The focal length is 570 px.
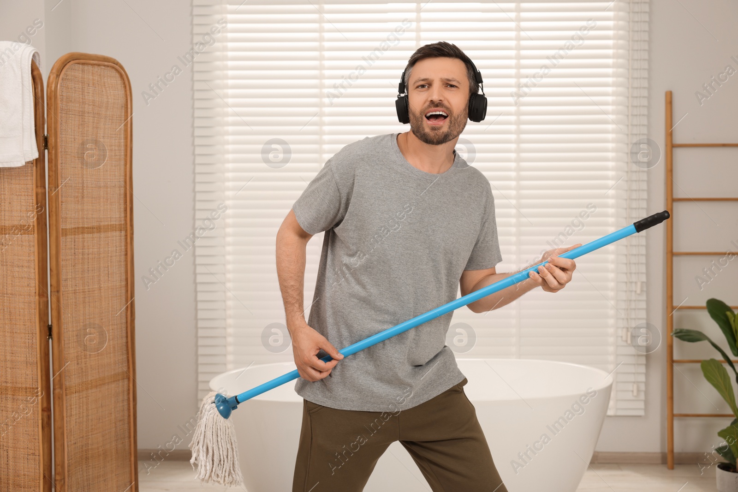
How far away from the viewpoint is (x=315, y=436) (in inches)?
52.7

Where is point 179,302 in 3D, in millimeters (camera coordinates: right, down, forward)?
(-1006, 301, 3020)

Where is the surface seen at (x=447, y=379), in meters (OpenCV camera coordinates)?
(0.19, 0.33, 1.40)

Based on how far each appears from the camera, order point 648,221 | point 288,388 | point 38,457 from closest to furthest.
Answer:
point 648,221, point 38,457, point 288,388

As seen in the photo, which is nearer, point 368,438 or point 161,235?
point 368,438

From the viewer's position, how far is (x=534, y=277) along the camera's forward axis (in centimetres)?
134

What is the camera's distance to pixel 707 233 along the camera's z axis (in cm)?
293

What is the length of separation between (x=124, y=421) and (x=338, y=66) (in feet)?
6.45

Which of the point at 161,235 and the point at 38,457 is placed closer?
the point at 38,457

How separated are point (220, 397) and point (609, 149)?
2345 millimetres

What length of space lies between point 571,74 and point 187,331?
7.95ft

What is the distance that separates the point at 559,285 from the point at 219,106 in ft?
7.31

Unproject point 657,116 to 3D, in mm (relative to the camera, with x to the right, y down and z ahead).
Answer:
(1488, -666, 2938)

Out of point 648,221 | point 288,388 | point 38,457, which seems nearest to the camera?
point 648,221

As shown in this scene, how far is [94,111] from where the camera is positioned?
178 centimetres

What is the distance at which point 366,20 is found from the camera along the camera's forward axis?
2953 mm

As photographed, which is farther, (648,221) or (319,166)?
(319,166)

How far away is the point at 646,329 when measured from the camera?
2945mm

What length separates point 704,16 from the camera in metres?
2.92

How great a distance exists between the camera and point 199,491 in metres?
2.64

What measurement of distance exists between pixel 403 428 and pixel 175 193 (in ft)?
6.92

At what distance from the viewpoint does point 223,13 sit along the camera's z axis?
2.98 metres

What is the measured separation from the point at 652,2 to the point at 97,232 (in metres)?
2.84
